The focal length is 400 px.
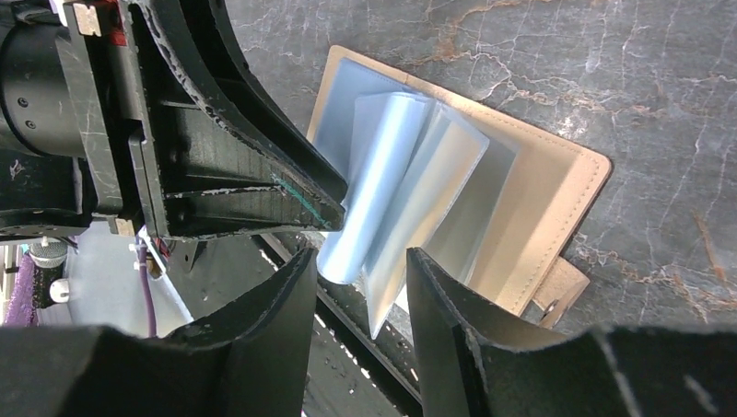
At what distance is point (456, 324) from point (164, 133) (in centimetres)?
13.3

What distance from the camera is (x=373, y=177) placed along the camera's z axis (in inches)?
7.36

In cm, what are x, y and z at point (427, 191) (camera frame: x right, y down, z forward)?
(2.6, -0.7, 17.7)

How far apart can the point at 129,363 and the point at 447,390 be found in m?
0.058

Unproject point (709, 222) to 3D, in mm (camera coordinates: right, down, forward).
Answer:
(109, 4, 127)

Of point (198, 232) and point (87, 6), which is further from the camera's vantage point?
point (198, 232)

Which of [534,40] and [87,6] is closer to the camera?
[87,6]

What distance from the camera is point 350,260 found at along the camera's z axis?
0.644ft

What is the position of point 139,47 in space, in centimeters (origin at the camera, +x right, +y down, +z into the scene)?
(-7.6, -5.4, 13.1)

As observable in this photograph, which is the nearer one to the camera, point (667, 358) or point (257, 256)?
point (667, 358)

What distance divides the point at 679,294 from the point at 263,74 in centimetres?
26.8

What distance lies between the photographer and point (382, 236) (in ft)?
0.639

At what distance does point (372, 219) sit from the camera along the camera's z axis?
192mm

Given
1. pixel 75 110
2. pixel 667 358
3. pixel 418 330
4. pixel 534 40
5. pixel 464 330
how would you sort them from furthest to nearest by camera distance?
pixel 534 40 → pixel 75 110 → pixel 418 330 → pixel 464 330 → pixel 667 358

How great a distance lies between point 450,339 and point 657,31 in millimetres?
134

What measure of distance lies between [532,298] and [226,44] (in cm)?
17.1

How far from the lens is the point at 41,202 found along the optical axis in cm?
28.7

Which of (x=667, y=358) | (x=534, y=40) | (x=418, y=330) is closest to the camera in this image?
(x=667, y=358)

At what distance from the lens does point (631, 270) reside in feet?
0.463

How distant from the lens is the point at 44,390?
3.0 centimetres

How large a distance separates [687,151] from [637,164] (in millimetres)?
14

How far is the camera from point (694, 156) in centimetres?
12.9

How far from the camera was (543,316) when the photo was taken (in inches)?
6.29
